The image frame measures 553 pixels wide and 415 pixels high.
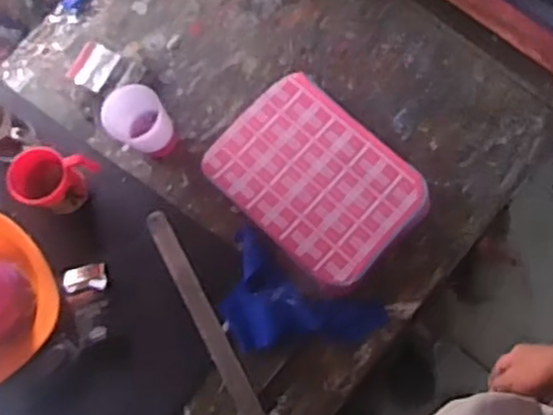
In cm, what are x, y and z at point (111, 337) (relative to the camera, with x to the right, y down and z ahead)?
(-21.4, 17.2, 99.4)

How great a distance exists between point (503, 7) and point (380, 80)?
0.210 metres

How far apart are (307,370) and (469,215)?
0.304 m

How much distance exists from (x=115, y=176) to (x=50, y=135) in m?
0.120

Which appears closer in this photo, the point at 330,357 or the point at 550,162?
the point at 330,357

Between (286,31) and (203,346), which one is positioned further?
(286,31)

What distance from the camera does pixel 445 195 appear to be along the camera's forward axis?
3.175 feet

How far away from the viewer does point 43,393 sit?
3.282 feet

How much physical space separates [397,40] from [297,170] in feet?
0.844

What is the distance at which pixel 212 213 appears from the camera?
1025 millimetres

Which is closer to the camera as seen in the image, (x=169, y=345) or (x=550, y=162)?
(x=169, y=345)

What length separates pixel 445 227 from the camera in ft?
3.154

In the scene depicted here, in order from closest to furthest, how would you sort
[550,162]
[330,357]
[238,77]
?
1. [330,357]
2. [238,77]
3. [550,162]

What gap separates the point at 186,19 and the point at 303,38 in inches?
7.24

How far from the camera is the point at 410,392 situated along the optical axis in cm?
138.8

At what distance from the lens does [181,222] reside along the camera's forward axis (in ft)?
3.358

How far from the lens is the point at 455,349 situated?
1558mm

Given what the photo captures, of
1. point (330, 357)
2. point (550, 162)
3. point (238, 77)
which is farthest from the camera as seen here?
point (550, 162)

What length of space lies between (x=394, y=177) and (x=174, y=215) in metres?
0.313

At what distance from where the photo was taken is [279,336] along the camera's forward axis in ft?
3.133

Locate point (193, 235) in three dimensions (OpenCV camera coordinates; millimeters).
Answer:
(-111, 38, 1016)

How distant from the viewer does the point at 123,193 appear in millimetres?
1047

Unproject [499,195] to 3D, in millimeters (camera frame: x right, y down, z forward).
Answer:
(313, -16, 961)
